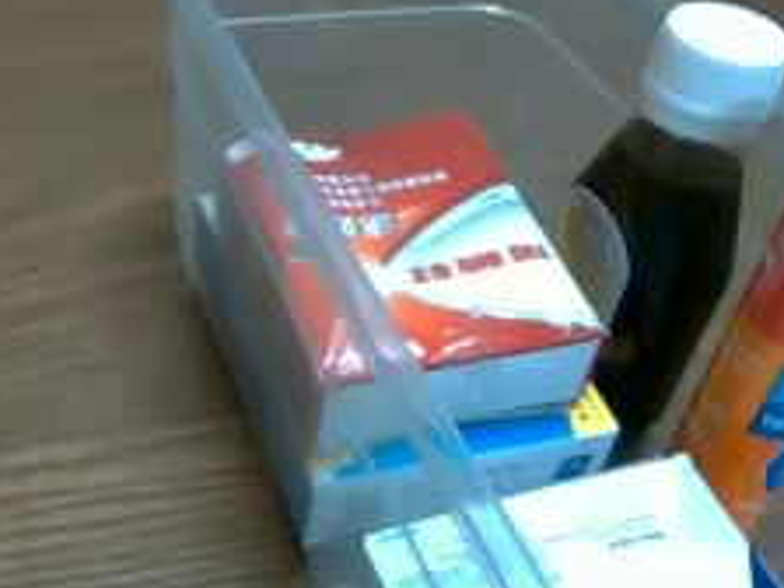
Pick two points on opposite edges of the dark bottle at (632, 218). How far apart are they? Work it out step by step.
Physical size ≈ 4.1 cm
Endpoints: (575, 199), (737, 254)
Apparent size = √((737 − 575)² + (254 − 199)²) = 171 px
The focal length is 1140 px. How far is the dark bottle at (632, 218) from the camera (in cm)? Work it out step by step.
Depth = focal length × physical size / apparent size = 1140 × 4.1 / 171 = 27.3 cm
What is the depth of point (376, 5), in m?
0.343
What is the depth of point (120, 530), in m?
0.289
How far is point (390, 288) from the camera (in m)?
0.266
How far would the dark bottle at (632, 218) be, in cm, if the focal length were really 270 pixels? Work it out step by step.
Depth = focal length × physical size / apparent size = 270 × 4.1 / 171 = 6.5 cm
